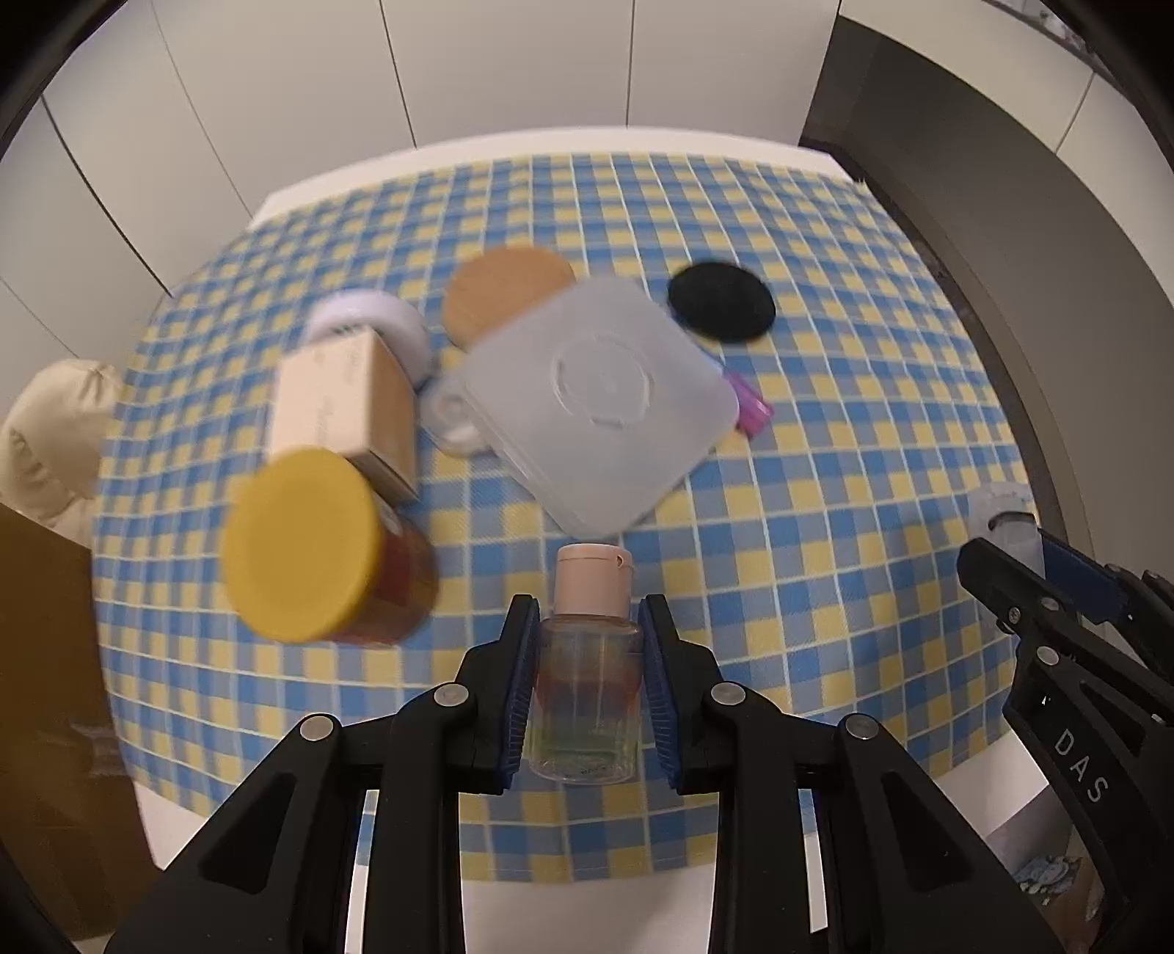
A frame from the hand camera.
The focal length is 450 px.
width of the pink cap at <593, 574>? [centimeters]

It's about 2.1cm across.

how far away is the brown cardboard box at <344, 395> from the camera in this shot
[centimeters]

Somewhere near 13.2cm.

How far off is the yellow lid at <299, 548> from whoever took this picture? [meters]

Close to 0.105m.

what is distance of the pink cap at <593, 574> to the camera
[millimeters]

Its depth is about 115mm.

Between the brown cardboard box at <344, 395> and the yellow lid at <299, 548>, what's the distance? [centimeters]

Just about 5.5cm.

